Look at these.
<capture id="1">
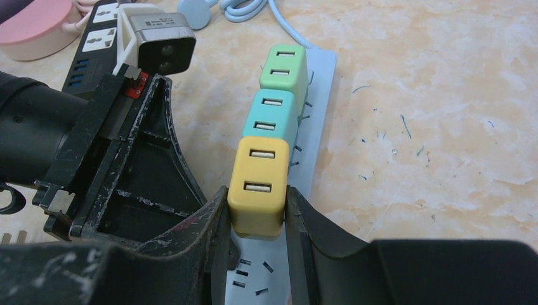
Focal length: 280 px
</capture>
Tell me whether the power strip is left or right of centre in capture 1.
Left
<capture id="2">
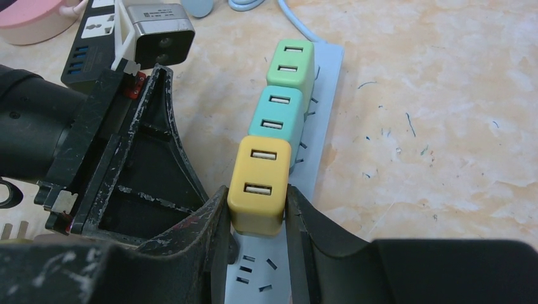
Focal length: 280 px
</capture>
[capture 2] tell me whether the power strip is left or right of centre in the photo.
Left
